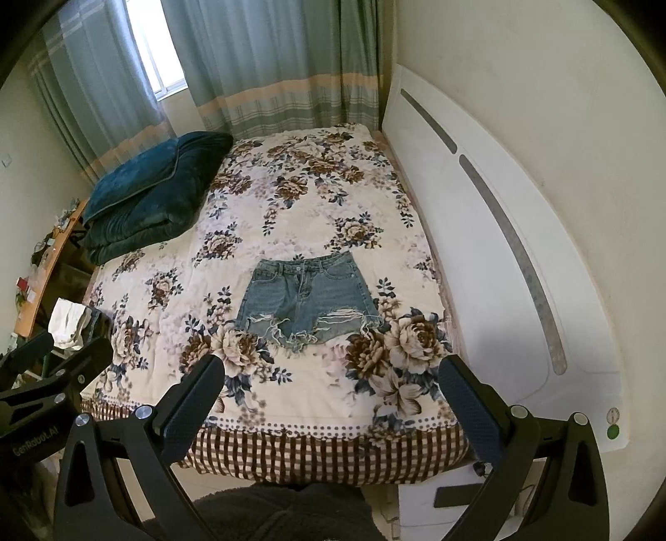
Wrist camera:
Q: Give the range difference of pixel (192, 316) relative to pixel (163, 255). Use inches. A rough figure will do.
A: -5 inches
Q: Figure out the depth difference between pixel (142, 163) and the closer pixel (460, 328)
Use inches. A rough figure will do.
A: 6 inches
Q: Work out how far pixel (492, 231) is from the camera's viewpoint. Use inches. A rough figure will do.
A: 16 inches
